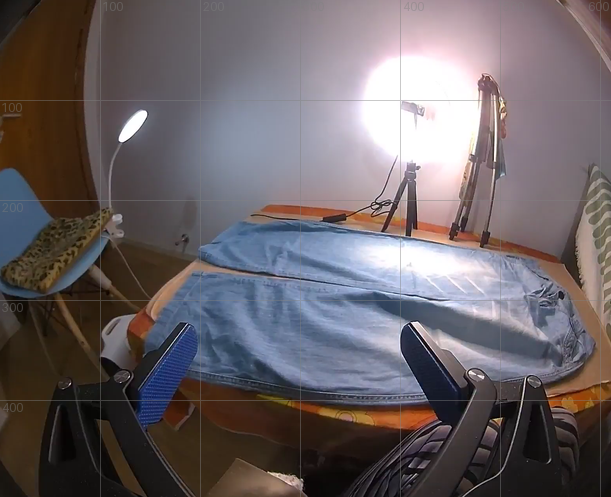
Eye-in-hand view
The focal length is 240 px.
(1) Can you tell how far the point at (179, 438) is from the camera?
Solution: Somewhere near 39.7 cm.
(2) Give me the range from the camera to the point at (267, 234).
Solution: The camera is 57.3 cm from the point at (267, 234).
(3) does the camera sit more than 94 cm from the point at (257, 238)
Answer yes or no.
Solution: No
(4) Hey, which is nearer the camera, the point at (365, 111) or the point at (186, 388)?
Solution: That's the point at (186, 388).
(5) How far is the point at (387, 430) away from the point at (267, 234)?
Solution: It comes to 47.9 cm.
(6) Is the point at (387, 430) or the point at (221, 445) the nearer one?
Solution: The nearer one is the point at (387, 430).
